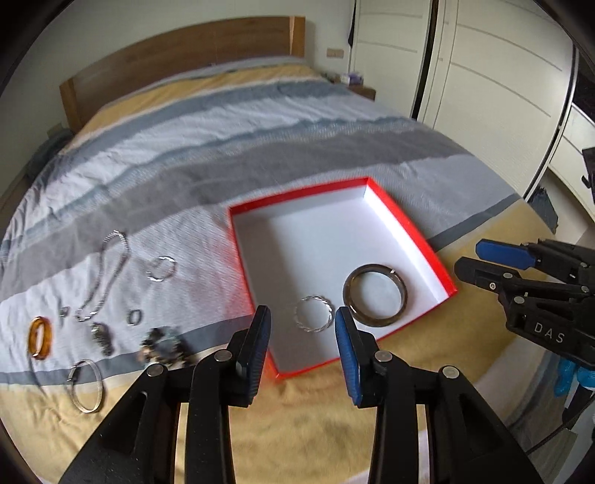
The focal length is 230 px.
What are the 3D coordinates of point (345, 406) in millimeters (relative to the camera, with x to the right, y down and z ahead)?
(37, 133, 167)

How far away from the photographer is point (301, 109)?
0.616 metres

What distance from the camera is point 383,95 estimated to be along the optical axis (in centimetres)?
137.6

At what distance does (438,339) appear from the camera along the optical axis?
0.206 meters

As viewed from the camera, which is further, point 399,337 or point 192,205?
point 192,205

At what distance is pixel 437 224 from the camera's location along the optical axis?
311 millimetres

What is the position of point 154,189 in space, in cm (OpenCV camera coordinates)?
(-26.7, -11.5, 34.1)

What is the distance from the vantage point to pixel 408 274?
0.851ft

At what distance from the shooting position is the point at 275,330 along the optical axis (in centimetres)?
21.5

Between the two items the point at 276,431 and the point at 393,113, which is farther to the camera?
the point at 393,113

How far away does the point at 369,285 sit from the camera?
0.250 metres

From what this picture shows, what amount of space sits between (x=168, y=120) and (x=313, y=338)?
83.4 cm

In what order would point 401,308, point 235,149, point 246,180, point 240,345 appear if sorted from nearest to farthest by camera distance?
point 240,345
point 401,308
point 246,180
point 235,149

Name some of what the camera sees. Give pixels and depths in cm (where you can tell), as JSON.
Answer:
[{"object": "silver chain", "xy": [102, 276]}, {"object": "amber bangle", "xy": [41, 338]}, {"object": "twisted silver bangle", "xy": [312, 314]}, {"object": "striped bedspread", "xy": [222, 122], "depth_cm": 54.5}, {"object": "dark brown bangle", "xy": [374, 295]}, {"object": "red box", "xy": [409, 227], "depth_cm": 26.0}]

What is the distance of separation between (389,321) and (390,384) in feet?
0.574

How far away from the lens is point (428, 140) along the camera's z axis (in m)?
0.524

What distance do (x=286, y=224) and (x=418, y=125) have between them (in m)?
0.642

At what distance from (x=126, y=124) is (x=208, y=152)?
740 millimetres
